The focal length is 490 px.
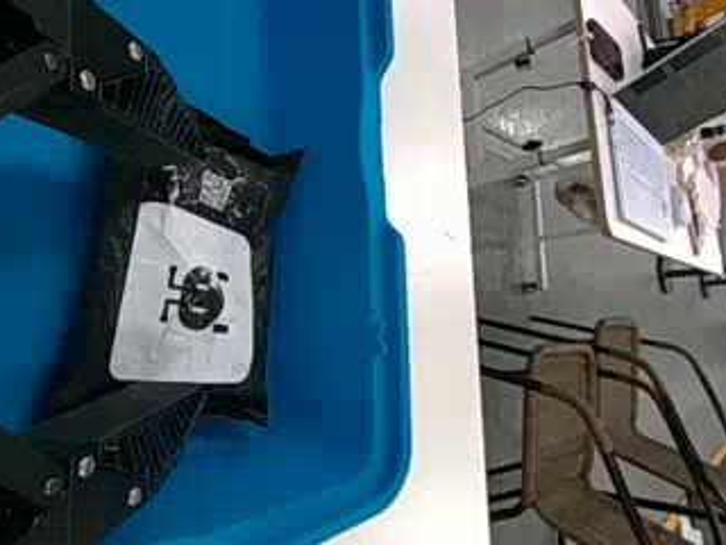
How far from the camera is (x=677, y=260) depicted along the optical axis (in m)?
1.205

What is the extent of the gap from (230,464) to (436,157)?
0.281m

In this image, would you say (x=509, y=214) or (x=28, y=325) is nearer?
(x=28, y=325)

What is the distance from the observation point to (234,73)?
25.6cm

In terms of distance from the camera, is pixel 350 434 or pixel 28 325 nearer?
pixel 28 325

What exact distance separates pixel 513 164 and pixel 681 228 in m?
0.543

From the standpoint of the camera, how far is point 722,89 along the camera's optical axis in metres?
0.980

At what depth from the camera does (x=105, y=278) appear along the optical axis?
0.176m

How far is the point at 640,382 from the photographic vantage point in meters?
1.375

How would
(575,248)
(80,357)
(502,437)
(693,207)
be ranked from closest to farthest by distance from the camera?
1. (80,357)
2. (693,207)
3. (502,437)
4. (575,248)

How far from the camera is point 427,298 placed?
366 millimetres

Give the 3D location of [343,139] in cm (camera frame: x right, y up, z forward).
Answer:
(-0.9, 6.3, 23.5)

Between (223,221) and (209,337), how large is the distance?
0.158ft

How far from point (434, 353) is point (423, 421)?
0.050m

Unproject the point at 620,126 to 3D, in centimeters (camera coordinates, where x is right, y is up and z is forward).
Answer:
(50.2, 28.6, 94.1)

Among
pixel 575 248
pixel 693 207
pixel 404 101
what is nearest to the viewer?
pixel 404 101

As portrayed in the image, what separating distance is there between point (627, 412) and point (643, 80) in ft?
3.870

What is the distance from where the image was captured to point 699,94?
3.221 ft

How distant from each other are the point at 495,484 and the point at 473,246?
890 millimetres

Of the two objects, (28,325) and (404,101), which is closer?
(28,325)

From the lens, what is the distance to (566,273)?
2472mm

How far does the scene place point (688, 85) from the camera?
939mm

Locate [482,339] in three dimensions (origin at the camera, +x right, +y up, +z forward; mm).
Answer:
(423, -238, 1743)
